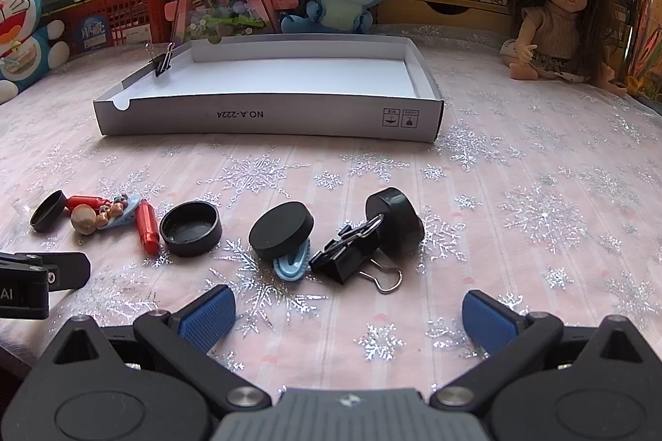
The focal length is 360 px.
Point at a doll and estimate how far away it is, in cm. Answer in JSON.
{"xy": [561, 14], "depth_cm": 42.0}
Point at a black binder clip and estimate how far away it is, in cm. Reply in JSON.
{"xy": [162, 63], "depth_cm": 35.8}
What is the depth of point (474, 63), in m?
0.469
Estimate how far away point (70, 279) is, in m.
0.134
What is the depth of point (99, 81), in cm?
41.6
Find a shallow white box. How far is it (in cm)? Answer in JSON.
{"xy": [269, 123], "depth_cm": 26.4}
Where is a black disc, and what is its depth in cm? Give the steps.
Position in the image: (281, 231)
Edges: (255, 251), (309, 212)
Apparent span = √((309 − 255)² + (251 − 212)²) = 67 px
True span ≈ 3.2 cm
Distance = focal length × true span ÷ apparent span = 360 × 3.2 ÷ 67 = 17.2 cm
